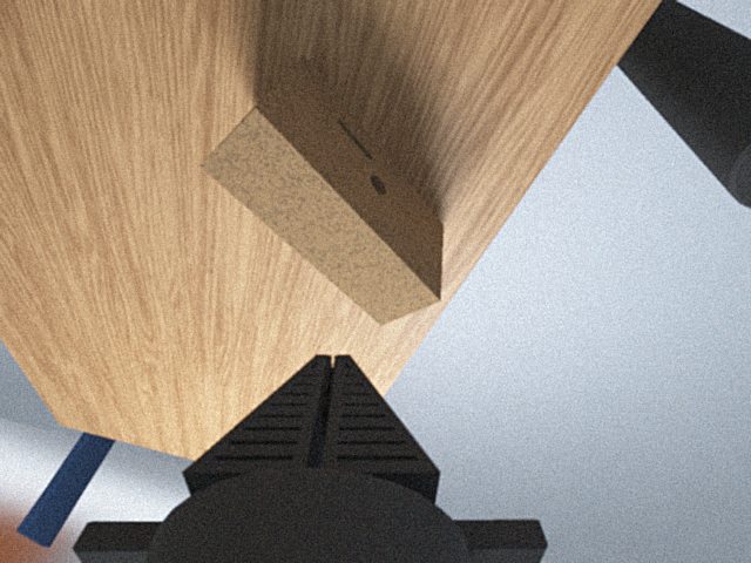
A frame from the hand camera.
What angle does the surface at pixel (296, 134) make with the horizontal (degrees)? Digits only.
90

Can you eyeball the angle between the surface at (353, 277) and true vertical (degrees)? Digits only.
90

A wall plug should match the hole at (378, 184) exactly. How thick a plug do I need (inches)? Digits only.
0.8

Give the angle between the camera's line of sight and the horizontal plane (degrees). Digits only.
44

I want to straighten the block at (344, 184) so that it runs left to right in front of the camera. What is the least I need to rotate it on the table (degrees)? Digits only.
50

